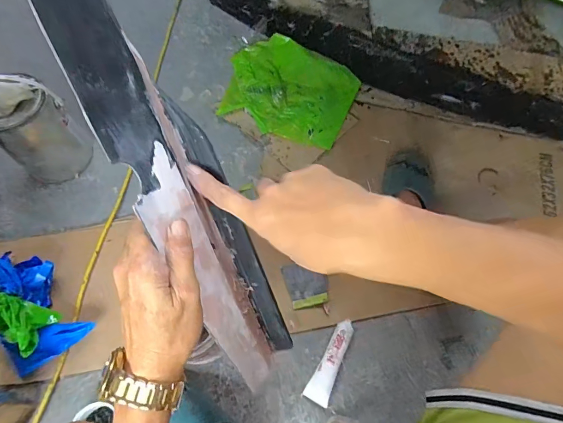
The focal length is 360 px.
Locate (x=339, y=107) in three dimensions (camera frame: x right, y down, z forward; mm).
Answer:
(160, -284, 977)

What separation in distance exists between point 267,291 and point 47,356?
60.4cm

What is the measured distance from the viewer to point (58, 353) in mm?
724

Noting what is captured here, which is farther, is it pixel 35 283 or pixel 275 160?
pixel 275 160

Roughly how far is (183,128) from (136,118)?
5.2cm

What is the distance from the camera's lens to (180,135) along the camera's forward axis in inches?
12.53

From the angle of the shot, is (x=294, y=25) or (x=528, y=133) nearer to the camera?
(x=528, y=133)

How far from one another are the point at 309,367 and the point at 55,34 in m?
0.698

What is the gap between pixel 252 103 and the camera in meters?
1.004

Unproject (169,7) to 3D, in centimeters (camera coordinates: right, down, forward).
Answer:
(-39.8, -72.1, 126.3)

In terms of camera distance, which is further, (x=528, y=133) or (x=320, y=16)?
(x=320, y=16)

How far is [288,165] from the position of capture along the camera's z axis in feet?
3.059

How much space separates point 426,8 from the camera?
1271 millimetres

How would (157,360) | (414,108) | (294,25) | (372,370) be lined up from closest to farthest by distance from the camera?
(157,360) < (372,370) < (414,108) < (294,25)

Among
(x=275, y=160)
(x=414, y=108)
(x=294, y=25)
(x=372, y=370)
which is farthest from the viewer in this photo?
(x=294, y=25)

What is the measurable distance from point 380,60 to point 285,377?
0.925 metres

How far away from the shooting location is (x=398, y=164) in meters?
0.911

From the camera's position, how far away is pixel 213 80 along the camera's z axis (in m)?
1.069

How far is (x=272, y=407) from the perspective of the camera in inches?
27.91

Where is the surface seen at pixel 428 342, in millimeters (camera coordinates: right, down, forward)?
(314, 279, 761)

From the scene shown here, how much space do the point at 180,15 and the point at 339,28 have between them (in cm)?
52.6

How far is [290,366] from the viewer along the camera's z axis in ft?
2.420

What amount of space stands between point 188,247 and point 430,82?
1.021m
